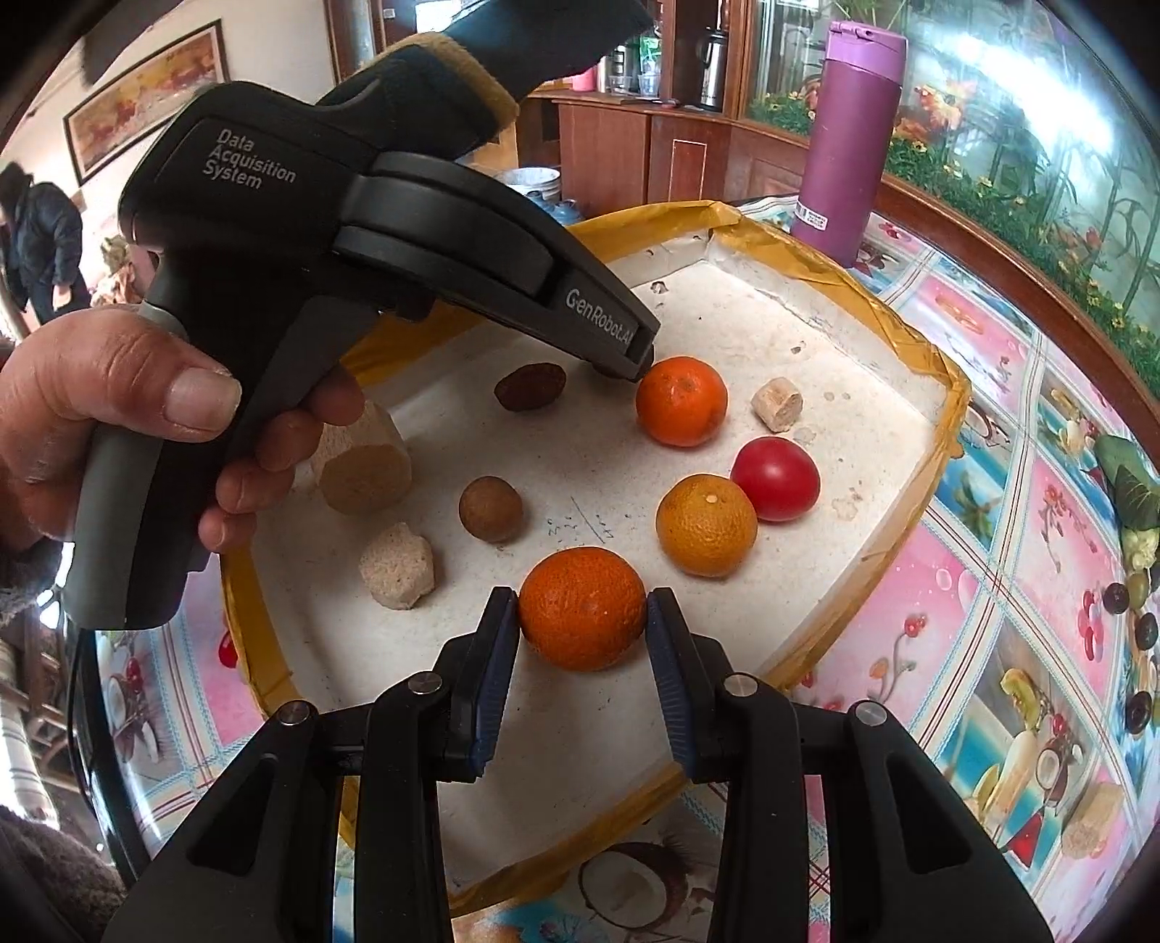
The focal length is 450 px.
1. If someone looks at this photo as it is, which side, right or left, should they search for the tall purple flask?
Right
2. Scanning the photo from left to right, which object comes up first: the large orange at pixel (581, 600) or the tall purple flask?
The large orange
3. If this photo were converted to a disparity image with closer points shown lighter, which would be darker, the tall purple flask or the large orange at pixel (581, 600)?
The tall purple flask
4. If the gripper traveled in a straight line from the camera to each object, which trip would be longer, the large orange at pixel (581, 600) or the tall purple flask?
The tall purple flask
